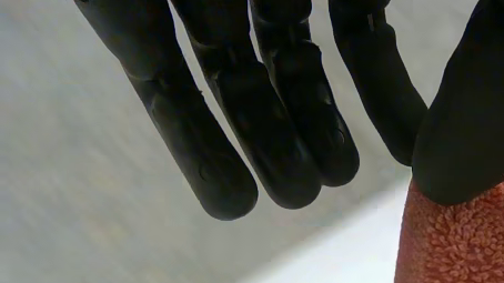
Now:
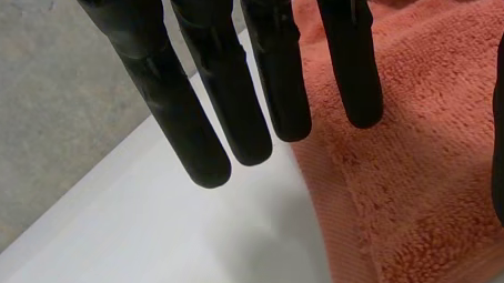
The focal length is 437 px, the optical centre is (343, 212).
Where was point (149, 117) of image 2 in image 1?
out of view
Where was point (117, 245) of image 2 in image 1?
out of view
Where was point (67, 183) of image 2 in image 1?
out of view
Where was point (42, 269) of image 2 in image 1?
out of view
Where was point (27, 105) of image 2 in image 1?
out of view
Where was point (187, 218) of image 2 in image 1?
out of view
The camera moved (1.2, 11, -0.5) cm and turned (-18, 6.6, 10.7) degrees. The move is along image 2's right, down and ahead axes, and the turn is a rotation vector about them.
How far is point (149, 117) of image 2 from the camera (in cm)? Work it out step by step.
In image 1: out of view, so can't triangulate
Estimated depth ≈ 55.3 cm
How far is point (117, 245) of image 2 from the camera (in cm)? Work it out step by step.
In image 1: out of view, so can't triangulate
Estimated depth ≈ 28.2 cm
